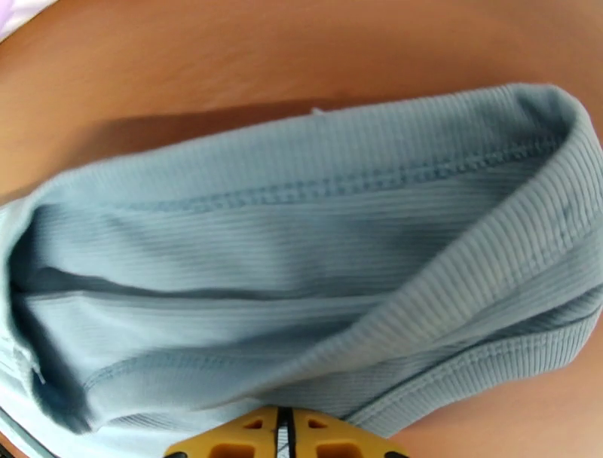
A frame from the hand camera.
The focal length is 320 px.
Tell me the distance between the camera and the grey-blue garment at x=301, y=249.
Options: 2.0 cm | 4.8 cm | 3.1 cm | 7.4 cm
Answer: 7.4 cm
Tell me the distance between the camera and the spot at pixel x=486, y=271.
Options: 10.5 cm | 31.9 cm | 6.1 cm | 18.3 cm
Answer: 6.1 cm
Tell me the distance between the camera and the worktop at x=301, y=44.
Options: 3.8 cm | 5.8 cm
Answer: 5.8 cm
Tell me the distance between the camera and the spot at pixel x=107, y=162.
Options: 4.4 cm | 2.9 cm | 6.8 cm
Answer: 6.8 cm
